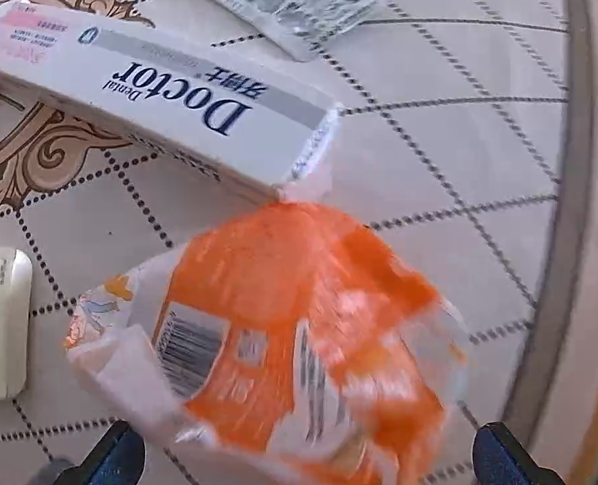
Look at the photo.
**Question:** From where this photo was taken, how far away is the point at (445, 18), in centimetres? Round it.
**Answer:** 19 cm.

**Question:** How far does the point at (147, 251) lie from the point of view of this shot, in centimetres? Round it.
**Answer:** 17 cm.

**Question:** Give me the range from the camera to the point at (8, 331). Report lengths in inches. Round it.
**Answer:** 6 in.

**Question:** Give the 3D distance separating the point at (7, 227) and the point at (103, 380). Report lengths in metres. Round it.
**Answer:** 0.12 m.

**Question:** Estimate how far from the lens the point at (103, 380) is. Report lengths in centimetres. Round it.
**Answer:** 10 cm.

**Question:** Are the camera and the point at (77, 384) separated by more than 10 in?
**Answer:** No.

